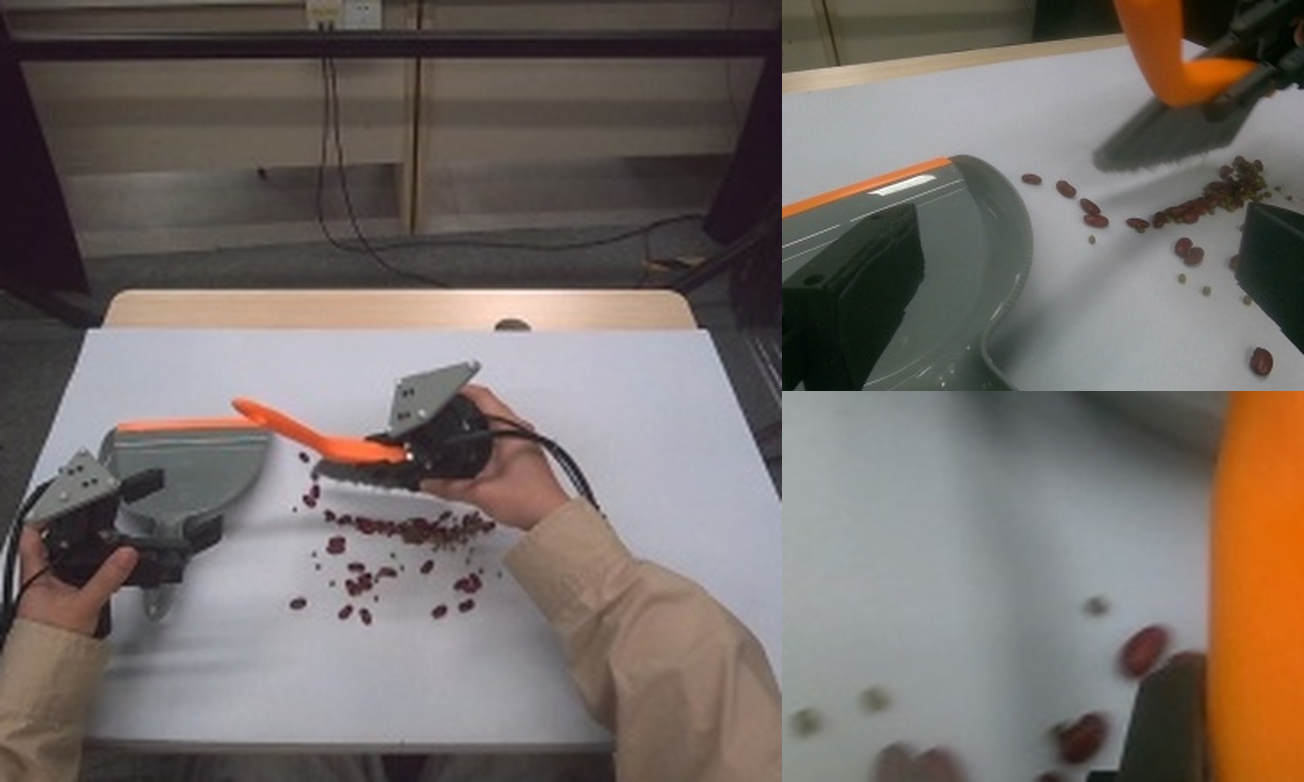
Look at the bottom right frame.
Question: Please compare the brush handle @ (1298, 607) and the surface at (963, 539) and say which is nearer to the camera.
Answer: brush handle @ (1298, 607)

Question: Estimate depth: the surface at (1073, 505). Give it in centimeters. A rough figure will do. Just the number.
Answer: 23

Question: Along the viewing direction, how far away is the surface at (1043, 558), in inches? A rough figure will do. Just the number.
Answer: 9

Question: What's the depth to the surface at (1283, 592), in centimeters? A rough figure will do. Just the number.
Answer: 8

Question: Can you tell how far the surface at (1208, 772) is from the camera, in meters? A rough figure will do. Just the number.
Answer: 0.08

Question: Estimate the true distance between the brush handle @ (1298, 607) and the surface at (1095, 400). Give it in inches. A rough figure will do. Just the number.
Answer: 7

